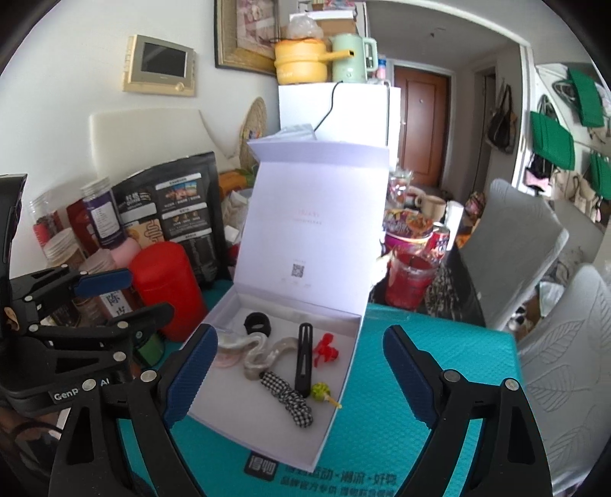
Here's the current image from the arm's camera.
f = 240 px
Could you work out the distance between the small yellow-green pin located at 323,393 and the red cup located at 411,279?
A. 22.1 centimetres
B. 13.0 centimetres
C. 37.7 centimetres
A.

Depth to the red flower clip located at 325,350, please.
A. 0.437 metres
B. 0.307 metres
B.

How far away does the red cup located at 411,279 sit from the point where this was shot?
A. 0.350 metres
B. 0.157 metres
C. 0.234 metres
A.

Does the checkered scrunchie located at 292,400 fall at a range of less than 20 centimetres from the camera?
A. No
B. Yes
A.

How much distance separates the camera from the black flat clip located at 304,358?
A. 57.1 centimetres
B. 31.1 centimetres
B.

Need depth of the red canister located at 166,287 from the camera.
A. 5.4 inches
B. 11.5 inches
B.

